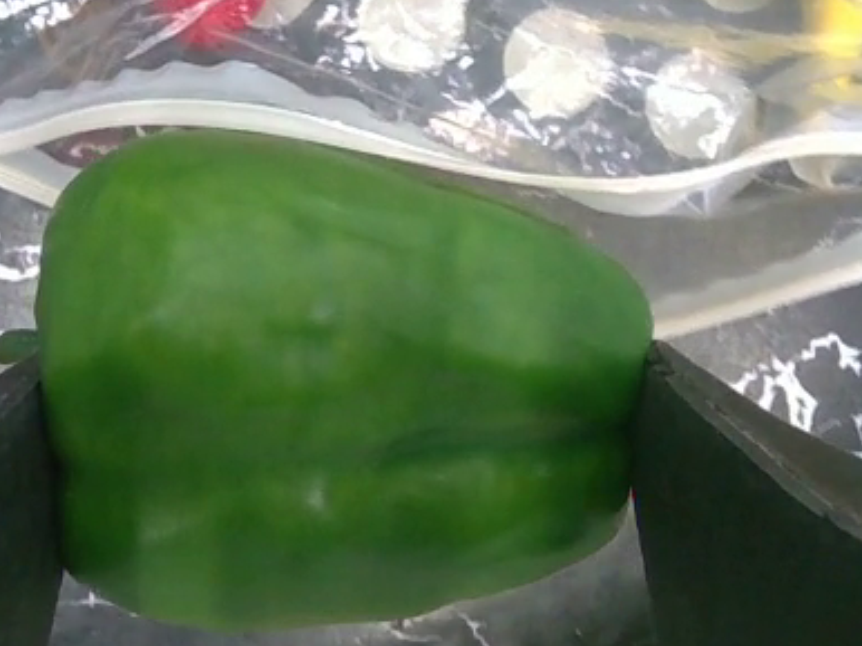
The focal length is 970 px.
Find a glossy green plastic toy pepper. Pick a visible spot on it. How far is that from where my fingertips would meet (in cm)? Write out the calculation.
Where the fingertips would meet: pixel (319, 350), depth ≈ 14.9 cm
Glossy green plastic toy pepper: pixel (345, 347), depth ≈ 11.8 cm
Ahead = object depth - fingertip depth = 11.8 - 14.9 = -3.1 cm
Right of the fingertips ≈ 0.5 cm
Down from the fingertips ≈ -0.4 cm
Straight-line distance = √(ahead² + right² + down²) = √((-3.1)² + 0.5² + (-0.4)²) = 3.2 cm
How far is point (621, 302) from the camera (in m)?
0.136
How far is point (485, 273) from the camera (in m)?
0.125
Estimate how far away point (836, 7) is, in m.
0.236
